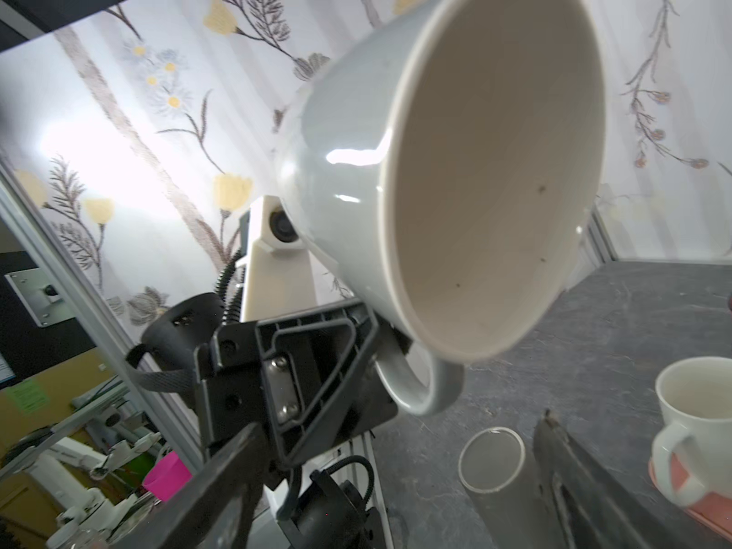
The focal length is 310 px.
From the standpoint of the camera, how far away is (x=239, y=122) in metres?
0.655

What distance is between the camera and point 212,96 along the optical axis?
2.116 ft

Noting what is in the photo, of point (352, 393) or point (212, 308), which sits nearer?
point (352, 393)

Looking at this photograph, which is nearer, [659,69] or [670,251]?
[659,69]

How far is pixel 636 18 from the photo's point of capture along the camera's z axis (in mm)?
470

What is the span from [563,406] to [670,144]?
499 mm

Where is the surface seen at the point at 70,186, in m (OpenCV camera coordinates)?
(-0.539, -0.153, 0.630)

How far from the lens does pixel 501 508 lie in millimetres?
286

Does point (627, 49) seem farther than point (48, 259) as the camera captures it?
No

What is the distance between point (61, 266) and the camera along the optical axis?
61.8 centimetres

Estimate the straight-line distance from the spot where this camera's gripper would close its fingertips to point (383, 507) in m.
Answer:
0.508

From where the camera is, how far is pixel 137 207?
64.5cm

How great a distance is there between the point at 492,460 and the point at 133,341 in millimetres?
678

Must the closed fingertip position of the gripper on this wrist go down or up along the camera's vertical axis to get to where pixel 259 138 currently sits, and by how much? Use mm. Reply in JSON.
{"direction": "up", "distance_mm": 312}

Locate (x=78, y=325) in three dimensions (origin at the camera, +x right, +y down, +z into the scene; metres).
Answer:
(-0.607, 0.099, 0.739)

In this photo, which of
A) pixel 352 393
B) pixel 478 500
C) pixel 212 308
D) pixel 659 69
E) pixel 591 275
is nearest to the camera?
pixel 352 393

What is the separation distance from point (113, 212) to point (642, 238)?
3.663ft

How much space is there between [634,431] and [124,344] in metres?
0.841

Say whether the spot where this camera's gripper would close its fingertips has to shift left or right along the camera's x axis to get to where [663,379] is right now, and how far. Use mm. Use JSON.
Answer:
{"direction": "right", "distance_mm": 300}

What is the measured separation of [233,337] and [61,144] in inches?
28.22

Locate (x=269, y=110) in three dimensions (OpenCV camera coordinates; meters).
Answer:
(-0.195, -0.320, 0.658)

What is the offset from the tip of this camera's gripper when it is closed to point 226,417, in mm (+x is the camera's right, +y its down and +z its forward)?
(-74, 16, 61)

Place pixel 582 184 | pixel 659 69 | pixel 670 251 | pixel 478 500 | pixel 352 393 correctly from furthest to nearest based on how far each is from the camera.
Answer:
pixel 670 251 > pixel 659 69 > pixel 478 500 > pixel 352 393 > pixel 582 184

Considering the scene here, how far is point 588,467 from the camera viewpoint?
0.069 metres

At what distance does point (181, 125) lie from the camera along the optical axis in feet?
2.111

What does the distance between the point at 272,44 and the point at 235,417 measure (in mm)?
716

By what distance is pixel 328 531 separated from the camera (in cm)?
34.5
